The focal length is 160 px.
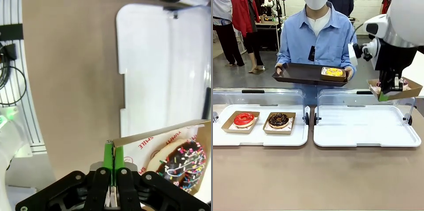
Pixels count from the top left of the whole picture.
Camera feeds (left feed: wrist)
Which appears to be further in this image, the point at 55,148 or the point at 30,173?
the point at 30,173

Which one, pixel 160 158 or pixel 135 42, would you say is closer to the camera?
pixel 160 158

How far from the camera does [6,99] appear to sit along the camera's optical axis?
0.532 meters

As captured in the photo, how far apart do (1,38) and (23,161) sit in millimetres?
1395

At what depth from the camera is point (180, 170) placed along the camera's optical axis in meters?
0.157

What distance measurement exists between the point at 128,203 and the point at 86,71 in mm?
371

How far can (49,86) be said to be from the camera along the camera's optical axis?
0.407 m

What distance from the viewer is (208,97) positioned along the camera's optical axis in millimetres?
484

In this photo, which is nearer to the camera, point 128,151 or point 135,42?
point 128,151

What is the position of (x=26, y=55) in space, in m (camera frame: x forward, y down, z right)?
(0.367, -0.131, -0.205)

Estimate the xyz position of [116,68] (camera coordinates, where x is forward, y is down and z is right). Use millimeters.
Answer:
(418, -101, 29)

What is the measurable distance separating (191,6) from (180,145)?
0.434 meters

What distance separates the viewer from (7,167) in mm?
428

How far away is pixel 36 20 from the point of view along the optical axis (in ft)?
1.113

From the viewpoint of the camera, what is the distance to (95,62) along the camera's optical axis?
40.4 cm

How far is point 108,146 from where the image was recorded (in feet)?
0.452

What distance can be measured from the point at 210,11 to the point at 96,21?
0.371 metres

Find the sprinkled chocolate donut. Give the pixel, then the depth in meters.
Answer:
(181,164), 0.155 meters
